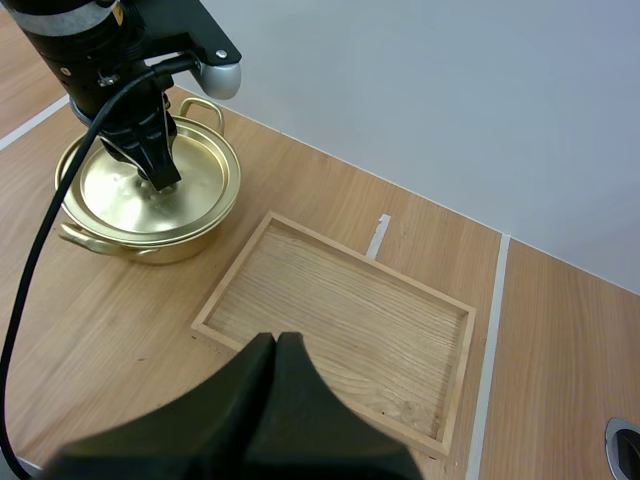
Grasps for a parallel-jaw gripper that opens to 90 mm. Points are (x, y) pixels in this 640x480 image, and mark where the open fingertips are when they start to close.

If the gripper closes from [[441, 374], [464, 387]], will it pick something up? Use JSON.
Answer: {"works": true}

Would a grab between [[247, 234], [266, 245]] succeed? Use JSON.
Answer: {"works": true}

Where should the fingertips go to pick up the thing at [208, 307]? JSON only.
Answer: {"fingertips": [[361, 283], [374, 252]]}

